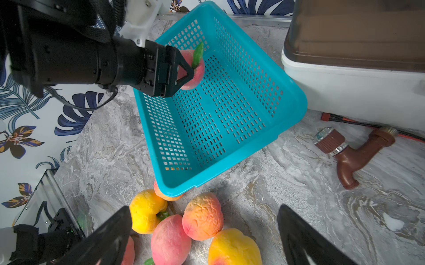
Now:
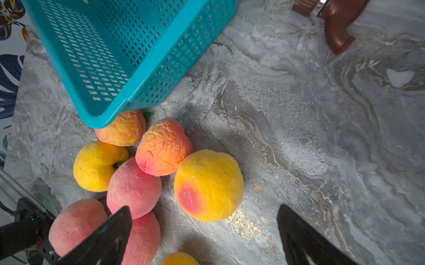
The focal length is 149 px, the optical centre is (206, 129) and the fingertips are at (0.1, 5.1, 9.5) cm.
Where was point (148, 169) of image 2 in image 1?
[190, 233]
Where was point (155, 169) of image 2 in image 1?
[195, 235]
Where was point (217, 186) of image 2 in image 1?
out of view
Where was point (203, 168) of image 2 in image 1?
[235, 250]
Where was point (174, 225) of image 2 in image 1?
out of view
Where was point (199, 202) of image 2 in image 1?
out of view
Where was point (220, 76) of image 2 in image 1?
[253, 169]
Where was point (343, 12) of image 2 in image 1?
[351, 163]
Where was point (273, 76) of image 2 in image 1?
[295, 185]
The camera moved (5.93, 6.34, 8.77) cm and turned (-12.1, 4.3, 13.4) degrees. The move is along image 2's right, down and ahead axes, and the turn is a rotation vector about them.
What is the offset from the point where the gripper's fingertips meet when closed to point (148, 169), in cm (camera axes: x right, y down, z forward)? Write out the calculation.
Match in image 1: (190, 233)
Lens distortion: small
Corrected for the turn = (190, 233) rotated by (12.1, -4.3, -13.4) degrees = (200, 194)
Shift in x = 200 - 148 = 52 px
Pixels from centre = 200 - 206 = -6 px
Depth = (focal length * move right - pixels from centre * move ahead) / shift = (149 * 5.93 - (-6) * 8.77) / 52 = (883.57 - (-52.62)) / 52 = 936.19 / 52 = 18.0 cm
Right of the camera: about -6.9 cm
Down from the camera: about 4.5 cm
Offset = (right, down, depth) - fingertips = (-6.9, 4.5, 18.0) - (0.1, 5.1, 9.5) = (-7.0, -0.6, 8.5) cm
Between the fingers? no
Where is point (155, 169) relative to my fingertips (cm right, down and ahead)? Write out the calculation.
Match in image 1: (195, 235)
Lens distortion: small
Corrected for the turn = (195, 235) rotated by (12.1, -4.3, -13.4) degrees = (204, 195)
Shift in x = 204 - 155 = 49 px
Pixels from centre = 204 - 206 = -2 px
Depth = (focal length * move right - pixels from centre * move ahead) / shift = (149 * 5.93 - (-2) * 8.77) / 49 = (883.57 - (-17.54)) / 49 = 901.11 / 49 = 18.4 cm
Right of the camera: about -6.3 cm
Down from the camera: about 4.6 cm
Offset = (right, down, depth) - fingertips = (-6.3, 4.6, 18.4) - (0.1, 5.1, 9.5) = (-6.4, -0.5, 8.9) cm
Between the fingers? no
